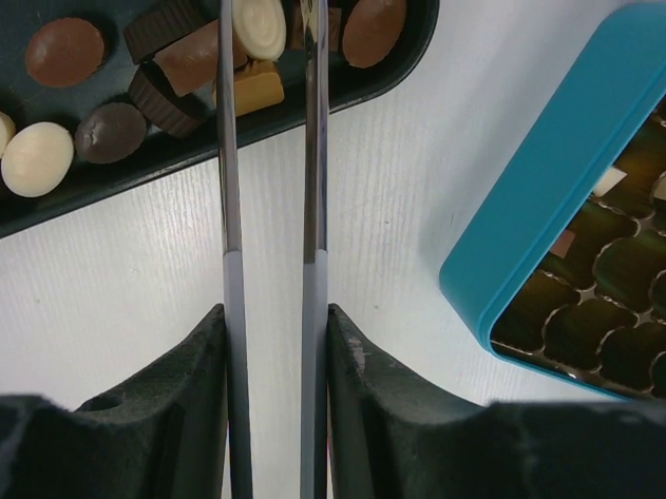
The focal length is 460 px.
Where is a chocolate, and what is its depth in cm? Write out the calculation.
Pixel: (67, 46)
Opposite edges: (25, 52), (103, 52)
Span in the image = 103 - 25 = 78 px
True span ~ 3.3 cm
Depth = focal length * true span / span in the image = 460 * 3.3 / 78 = 19.5 cm
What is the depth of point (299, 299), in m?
0.280
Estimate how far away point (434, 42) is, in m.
0.221
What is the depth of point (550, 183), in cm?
21.7
